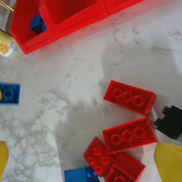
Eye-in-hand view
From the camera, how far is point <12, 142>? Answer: Approx. 35.7 cm
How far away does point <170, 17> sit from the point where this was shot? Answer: Approx. 22.7 cm
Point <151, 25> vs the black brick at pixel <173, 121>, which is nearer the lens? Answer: The black brick at pixel <173, 121>
